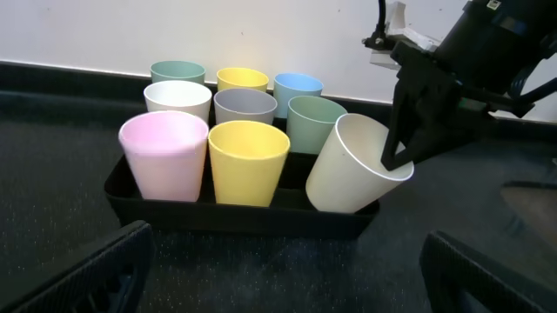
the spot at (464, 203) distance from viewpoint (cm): 37.0
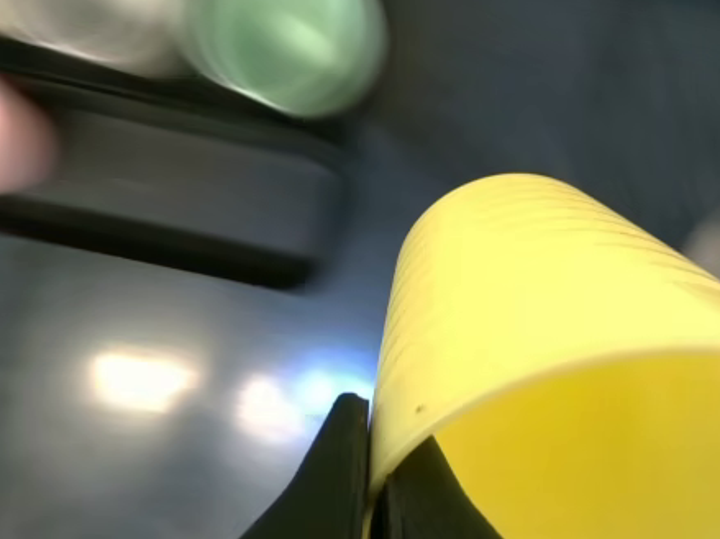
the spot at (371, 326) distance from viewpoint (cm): 34.2
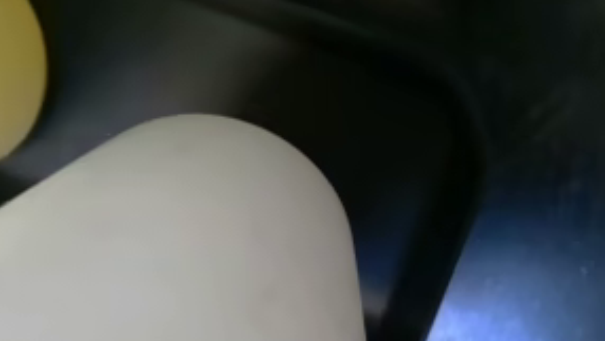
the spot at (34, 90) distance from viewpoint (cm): 16.8
